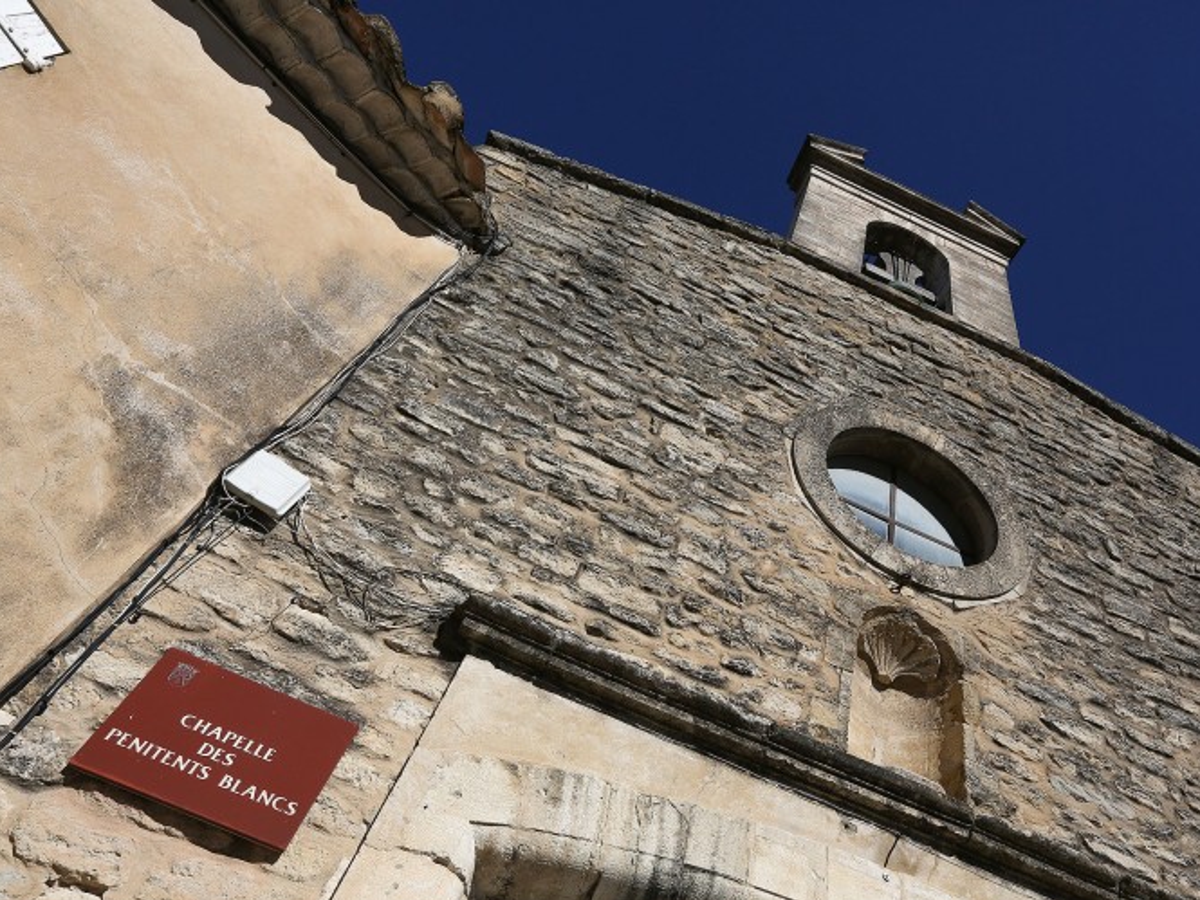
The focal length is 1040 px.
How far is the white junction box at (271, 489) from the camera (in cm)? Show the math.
Endpoints: (236, 465), (293, 507)
Physical size ≈ 20.8 cm
Apparent size = √((293 - 236)² + (507 - 465)²) = 71 px
Depth = focal length · physical size / apparent size = 1040 · 20.8 / 71 = 304.7 cm
